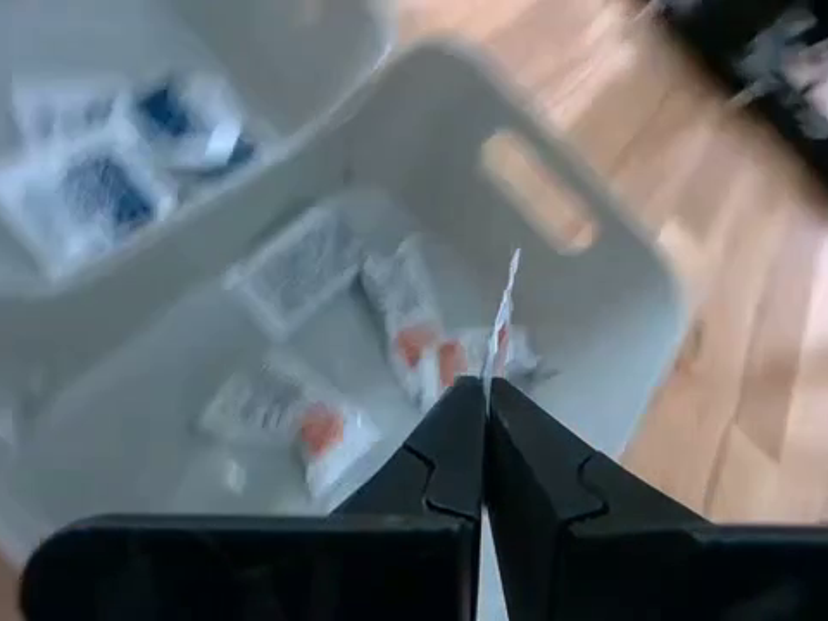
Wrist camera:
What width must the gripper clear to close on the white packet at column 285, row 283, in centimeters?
roughly 3.2 cm
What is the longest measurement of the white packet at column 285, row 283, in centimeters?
It comes to about 5.3 cm.
